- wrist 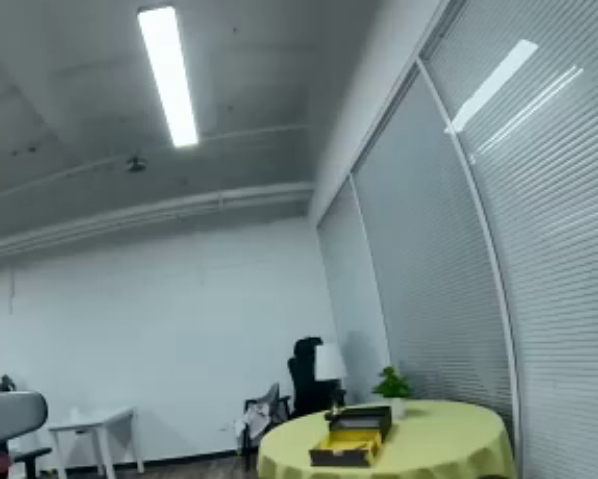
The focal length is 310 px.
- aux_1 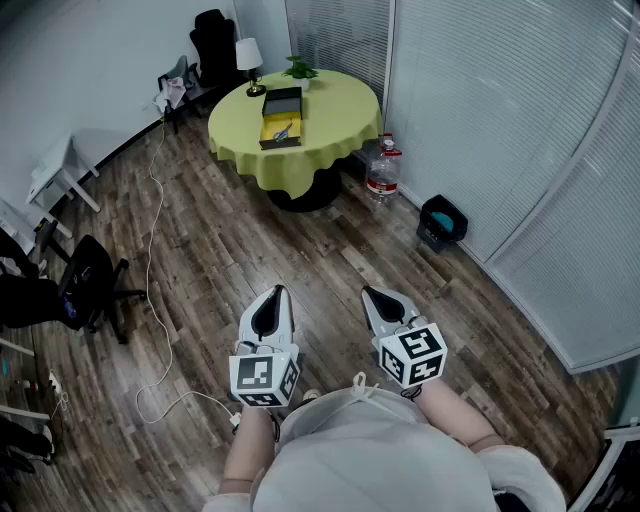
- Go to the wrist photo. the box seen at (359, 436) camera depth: 1.0 metres.
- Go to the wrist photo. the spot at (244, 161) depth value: 3.8 metres.
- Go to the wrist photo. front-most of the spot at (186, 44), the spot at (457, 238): The spot at (457, 238).
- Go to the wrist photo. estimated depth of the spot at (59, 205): 3.5 metres.
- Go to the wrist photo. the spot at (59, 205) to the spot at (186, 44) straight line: 2.6 metres.
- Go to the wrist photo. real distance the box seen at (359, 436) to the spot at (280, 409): 2.0 metres.
